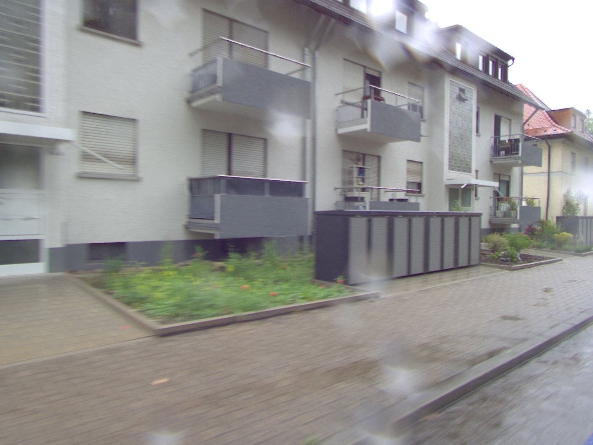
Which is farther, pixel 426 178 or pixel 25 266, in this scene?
pixel 426 178

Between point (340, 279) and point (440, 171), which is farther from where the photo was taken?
point (440, 171)

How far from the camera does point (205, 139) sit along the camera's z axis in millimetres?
10255

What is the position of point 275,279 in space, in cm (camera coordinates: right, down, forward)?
(-40, 102, 798)

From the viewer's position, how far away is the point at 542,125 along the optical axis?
2914 centimetres

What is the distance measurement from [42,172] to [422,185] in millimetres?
13497

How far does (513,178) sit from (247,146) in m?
16.9

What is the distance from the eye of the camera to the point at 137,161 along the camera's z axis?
9050mm

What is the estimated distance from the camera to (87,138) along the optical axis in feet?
27.5

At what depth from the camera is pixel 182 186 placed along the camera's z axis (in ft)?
32.2

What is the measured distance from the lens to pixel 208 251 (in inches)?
406

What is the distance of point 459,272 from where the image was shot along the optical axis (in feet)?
33.2

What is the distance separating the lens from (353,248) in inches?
314

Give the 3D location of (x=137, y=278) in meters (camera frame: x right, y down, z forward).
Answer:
(-2.60, 0.88, 6.84)

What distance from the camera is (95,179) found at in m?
8.46

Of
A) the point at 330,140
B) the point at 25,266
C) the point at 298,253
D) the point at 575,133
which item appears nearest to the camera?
the point at 25,266

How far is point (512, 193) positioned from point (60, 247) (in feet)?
70.8

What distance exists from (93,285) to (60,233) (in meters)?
2.27

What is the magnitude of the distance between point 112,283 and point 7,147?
2.87 meters

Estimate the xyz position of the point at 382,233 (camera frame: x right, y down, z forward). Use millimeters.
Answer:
(1694, 207, 8553)

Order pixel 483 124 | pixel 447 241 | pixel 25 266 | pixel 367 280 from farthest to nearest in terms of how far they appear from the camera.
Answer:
pixel 483 124 → pixel 447 241 → pixel 367 280 → pixel 25 266

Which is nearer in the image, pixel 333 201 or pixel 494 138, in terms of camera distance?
pixel 333 201

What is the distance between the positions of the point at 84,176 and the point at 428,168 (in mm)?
12895
